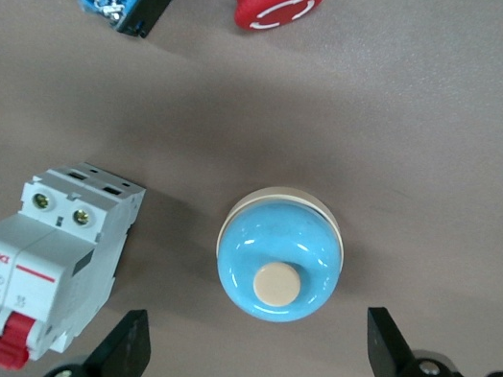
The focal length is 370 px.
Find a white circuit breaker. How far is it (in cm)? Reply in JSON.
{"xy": [44, 262], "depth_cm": 13.6}
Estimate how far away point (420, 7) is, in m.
0.16
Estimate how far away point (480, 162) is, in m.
0.18
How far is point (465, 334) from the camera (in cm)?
20.3
